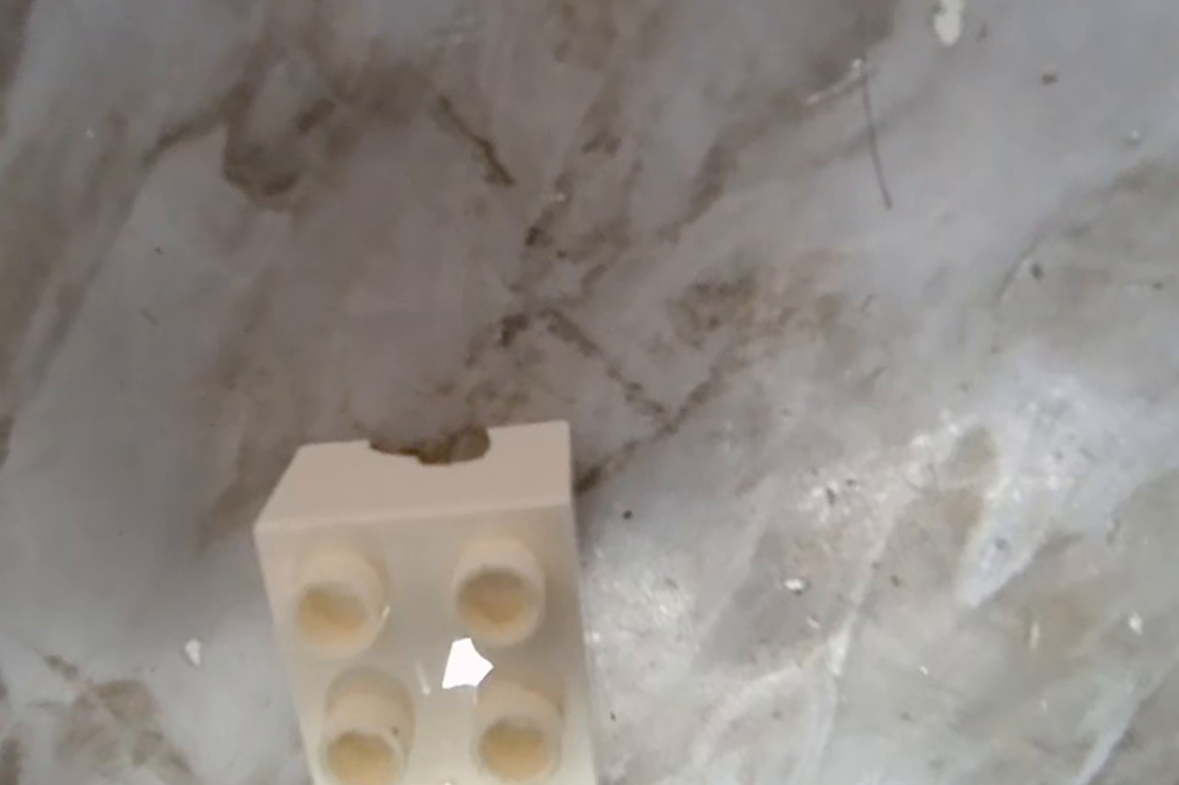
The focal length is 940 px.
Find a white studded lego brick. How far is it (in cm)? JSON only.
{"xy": [422, 561], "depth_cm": 9.4}
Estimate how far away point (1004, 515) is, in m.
0.109
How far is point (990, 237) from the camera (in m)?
0.097
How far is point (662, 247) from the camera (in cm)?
10.0
